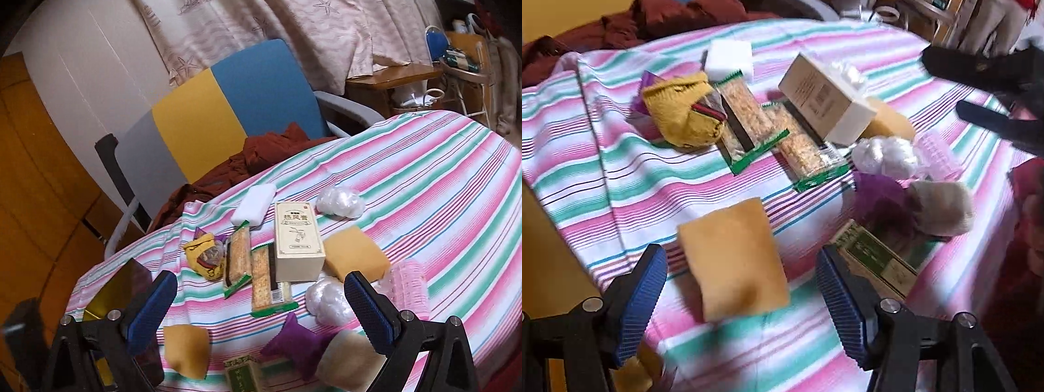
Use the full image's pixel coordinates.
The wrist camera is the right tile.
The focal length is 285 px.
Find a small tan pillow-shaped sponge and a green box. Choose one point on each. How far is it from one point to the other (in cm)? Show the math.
Small tan pillow-shaped sponge: pixel (734, 258), depth ≈ 16.3 cm
Green box: pixel (879, 258), depth ≈ 17.5 cm
Difference in the image plane ≈ 10.1 cm
Depth difference = 17.5 - 16.3 = 1.2 cm
Straight-line distance = √(difference in the image plane² + depth difference²) = √(10.1² + 1.2²) = 10.2 cm
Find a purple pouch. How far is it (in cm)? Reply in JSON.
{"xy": [879, 198], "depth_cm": 21.5}
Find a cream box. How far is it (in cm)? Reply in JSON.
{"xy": [823, 98], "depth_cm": 26.4}
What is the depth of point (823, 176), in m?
0.253
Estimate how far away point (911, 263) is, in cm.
20.6
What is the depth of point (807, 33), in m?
0.451
